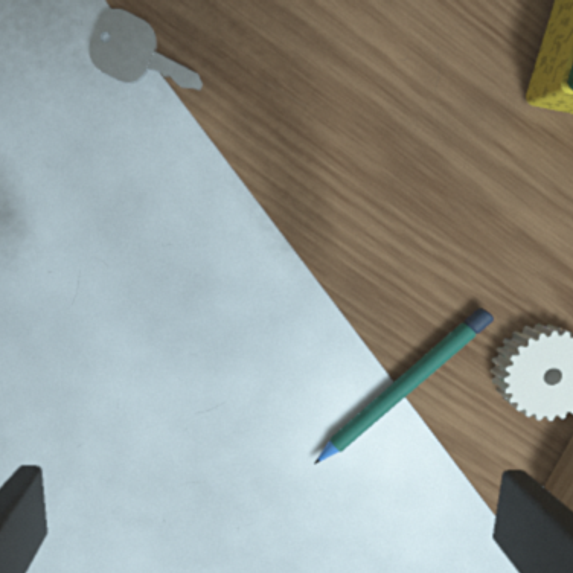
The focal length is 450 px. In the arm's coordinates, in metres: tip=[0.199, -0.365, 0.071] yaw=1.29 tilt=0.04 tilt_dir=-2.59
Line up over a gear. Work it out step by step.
Gear: pixel (560, 378)
Where the gripper would land: (258, 362)
Offset right in the image ≈ 0.124 m
Offset up in the image ≈ -0.001 m
Image right, in the arm's axes = (cos(yaw), sin(yaw)) = (cos(1.29), sin(1.29)) = (0.277, 0.961)
Image up, in the arm's axes = (-sin(yaw), cos(yaw)) = (-0.961, 0.277)
Move = offset right × image right + offset up × image up = 0.124 × (0.277, 0.961) + (-0.001) × (-0.961, 0.277) = (0.035, 0.119) m
Target = tip + move = (0.199, -0.365) + (0.035, 0.119) = (0.234, -0.246) m
Length of the move = √(0.035² + 0.119²) = 0.124 m
Lined up before the move (within 0.02 m)? 0.124 ≥ 0.02, so no
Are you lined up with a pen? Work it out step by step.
Pen: pixel (407, 383)
Where the gripper would land: (258, 362)
Offset right in the image ≈ 0.063 m
Offset up in the image ≈ -0.005 m
Image right, in the arm's axes = (cos(yaw), sin(yaw)) = (cos(1.29), sin(1.29)) = (0.277, 0.961)
Image up, in the arm's axes = (-sin(yaw), cos(yaw)) = (-0.961, 0.277)
Move = offset right × image right + offset up × image up = 0.063 × (0.277, 0.961) + (-0.005) × (-0.961, 0.277) = (0.022, 0.059) m
Target = tip + move = (0.199, -0.365) + (0.022, 0.059) = (0.221, -0.306) m
Length of the move = √(0.022² + 0.059²) = 0.063 m
Lined up (within 0.02 m)? 0.063 ≥ 0.02, so no
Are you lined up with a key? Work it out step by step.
Key: pixel (133, 51)
Where the gripper would land: (258, 362)
Offset right in the image ≈ -0.050 m
Offset up in the image ≈ 0.126 m
Image right, in the arm's axes = (cos(yaw), sin(yaw)) = (cos(1.29), sin(1.29)) = (0.277, 0.961)
Image up, in the arm's axes = (-sin(yaw), cos(yaw)) = (-0.961, 0.277)
Move = offset right × image right + offset up × image up = -0.050 × (0.277, 0.961) + 0.126 × (-0.961, 0.277) = (-0.135, -0.013) m
Target = tip + move = (0.199, -0.365) + (-0.135, -0.013) = (0.064, -0.378) m
Length of the move = √((-0.135)² + (-0.013)²) = 0.136 m
Lined up (within 0.02 m)? 0.136 ≥ 0.02, so no
